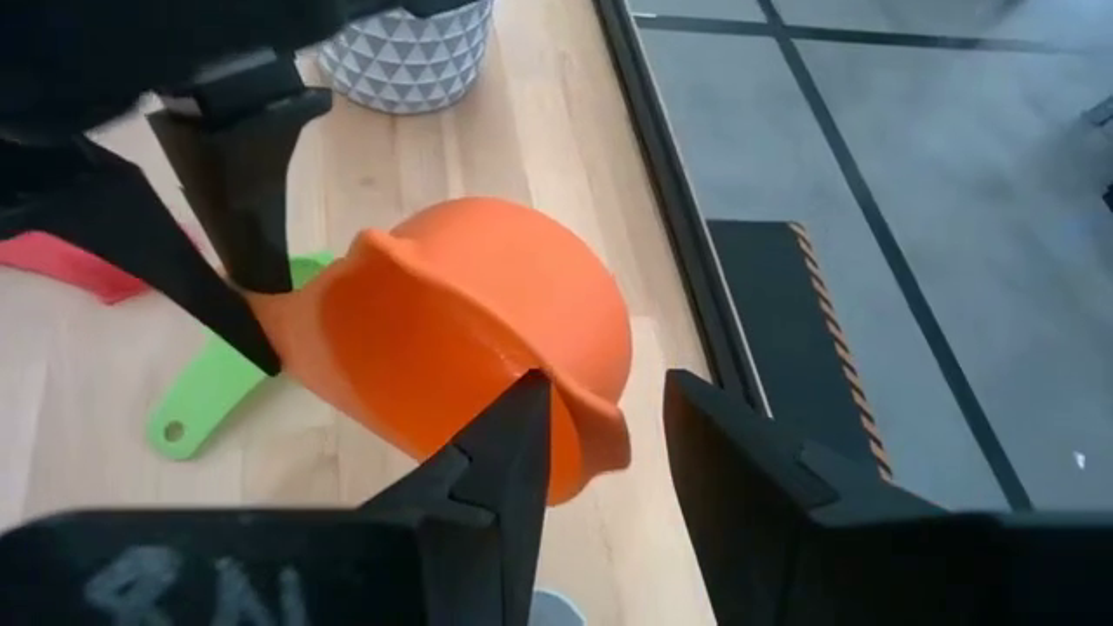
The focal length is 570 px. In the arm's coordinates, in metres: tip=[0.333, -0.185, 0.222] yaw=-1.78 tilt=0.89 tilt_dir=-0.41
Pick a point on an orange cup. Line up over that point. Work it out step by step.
Orange cup: at (465, 298)
Where the gripper would land: (609, 413)
Gap right in the image ≈ -0.030 m
Gap up in the image ≈ 0.020 m
Image right, in the arm's axes = (cos(yaw), sin(yaw)) = (cos(-1.78), sin(-1.78)) = (-0.208, -0.978)
Image up, in the arm's axes = (-sin(yaw), cos(yaw)) = (0.978, -0.208)
Move = gap right * image right + gap up * image up = -0.030 * (-0.208, -0.978) + 0.020 * (0.978, -0.208) = (0.026, 0.025) m
Goal = tip + move = (0.333, -0.185) + (0.026, 0.025) = (0.359, -0.160) m
Distance to move = sqrt(0.026^2 + 0.025^2) = 0.036 m
Lined up to begin with (within 0.02 m)? 0.036 >= 0.02, so no
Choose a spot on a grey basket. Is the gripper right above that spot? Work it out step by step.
Grey basket: at (400, 59)
Where the gripper would land: (609, 413)
Gap right in the image ≈ -0.078 m
Gap up in the image ≈ 0.284 m
Image right, in the arm's axes = (cos(yaw), sin(yaw)) = (cos(-1.78), sin(-1.78)) = (-0.208, -0.978)
Image up, in the arm's axes = (-sin(yaw), cos(yaw)) = (0.978, -0.208)
Move = gap right * image right + gap up * image up = -0.078 * (-0.208, -0.978) + 0.284 * (0.978, -0.208) = (0.294, 0.017) m
Goal = tip + move = (0.333, -0.185) + (0.294, 0.017) = (0.627, -0.168) m
Distance to move = sqrt(0.294^2 + 0.017^2) = 0.294 m
Lined up (within 0.02 m)? 0.294 >= 0.02, so no
